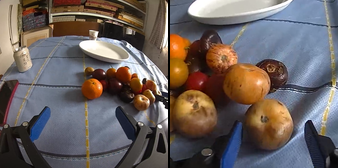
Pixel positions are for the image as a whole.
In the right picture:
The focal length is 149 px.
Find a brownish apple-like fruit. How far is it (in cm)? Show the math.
Location: (269, 123)
Edge pixels: (256, 102), (281, 146)
Size in pixels = sqrt((281 - 256)^2 + (146 - 102)^2) = 51 px
Real size: about 4.3 cm
Distance from the camera = focal length * real size / size in pixels = 149 * 4.3 / 51 = 12.6 cm
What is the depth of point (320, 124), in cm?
14.0
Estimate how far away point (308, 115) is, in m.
0.143
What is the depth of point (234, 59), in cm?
18.2
